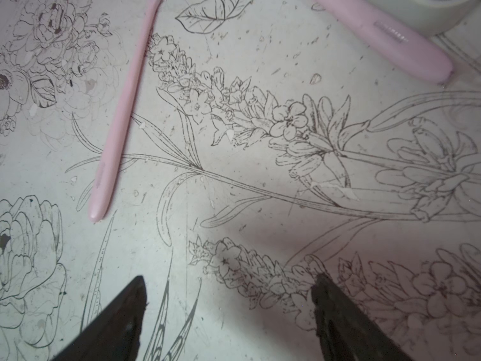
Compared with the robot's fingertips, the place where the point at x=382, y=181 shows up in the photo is higher.
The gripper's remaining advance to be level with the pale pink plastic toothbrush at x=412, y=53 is 0.060 m.
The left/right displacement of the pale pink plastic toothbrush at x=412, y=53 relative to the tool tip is 0.092 m right.
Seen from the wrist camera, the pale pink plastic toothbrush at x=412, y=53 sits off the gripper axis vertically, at 0.087 m up.
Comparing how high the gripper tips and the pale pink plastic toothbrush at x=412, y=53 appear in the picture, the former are lower.
